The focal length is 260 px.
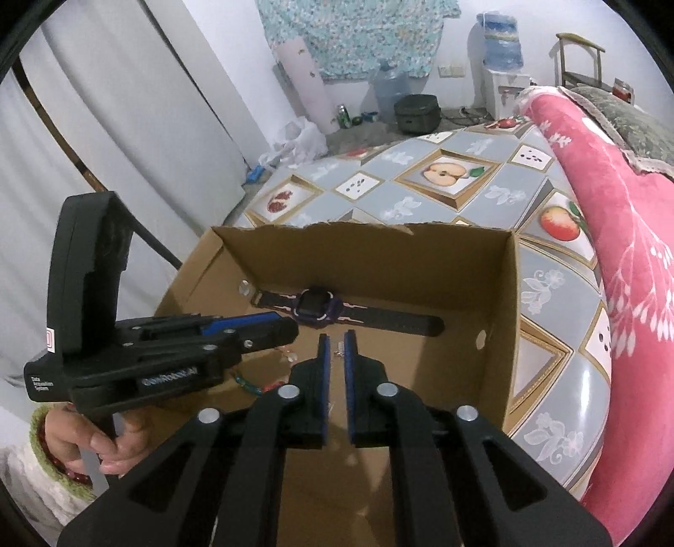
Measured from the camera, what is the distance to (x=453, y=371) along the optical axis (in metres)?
0.200

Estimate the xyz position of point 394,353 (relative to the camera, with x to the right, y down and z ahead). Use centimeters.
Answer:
(5.7, 7.0, 23.2)

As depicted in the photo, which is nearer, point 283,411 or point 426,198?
point 283,411

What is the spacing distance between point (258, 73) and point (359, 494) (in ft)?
6.548

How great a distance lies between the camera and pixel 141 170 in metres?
0.957

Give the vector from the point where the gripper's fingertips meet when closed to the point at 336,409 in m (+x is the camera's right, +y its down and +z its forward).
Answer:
(0.002, 0.086, 0.091)

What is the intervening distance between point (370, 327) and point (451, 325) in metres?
0.082

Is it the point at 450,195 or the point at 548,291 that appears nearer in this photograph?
the point at 548,291

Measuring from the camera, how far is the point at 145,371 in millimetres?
79

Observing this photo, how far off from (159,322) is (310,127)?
5.584 feet

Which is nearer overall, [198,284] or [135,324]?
[135,324]

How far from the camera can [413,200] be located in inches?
13.49

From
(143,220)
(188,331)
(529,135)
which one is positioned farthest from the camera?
(143,220)

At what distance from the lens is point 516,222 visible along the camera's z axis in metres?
0.247

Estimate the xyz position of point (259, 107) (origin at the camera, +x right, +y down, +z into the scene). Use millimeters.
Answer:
(-481, -1126, 1376)

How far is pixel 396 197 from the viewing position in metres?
0.358

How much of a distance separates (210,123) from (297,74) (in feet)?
2.178

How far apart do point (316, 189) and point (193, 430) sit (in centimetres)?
43.8

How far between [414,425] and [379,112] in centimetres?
195.7

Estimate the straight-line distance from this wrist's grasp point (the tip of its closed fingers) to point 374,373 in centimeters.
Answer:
3.9

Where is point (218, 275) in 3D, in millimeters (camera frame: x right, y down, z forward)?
(-138, -3, 290)

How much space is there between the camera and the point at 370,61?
4.210 ft

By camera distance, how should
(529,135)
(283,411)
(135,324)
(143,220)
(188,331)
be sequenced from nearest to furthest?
(283,411)
(135,324)
(188,331)
(529,135)
(143,220)

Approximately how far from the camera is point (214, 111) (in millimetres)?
1305

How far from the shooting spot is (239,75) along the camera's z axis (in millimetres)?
1157

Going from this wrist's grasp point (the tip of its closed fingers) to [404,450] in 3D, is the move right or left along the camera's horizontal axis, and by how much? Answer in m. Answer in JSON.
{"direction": "right", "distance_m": 0.017}

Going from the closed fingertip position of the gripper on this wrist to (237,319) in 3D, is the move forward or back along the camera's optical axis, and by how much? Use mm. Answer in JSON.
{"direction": "forward", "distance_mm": 46}
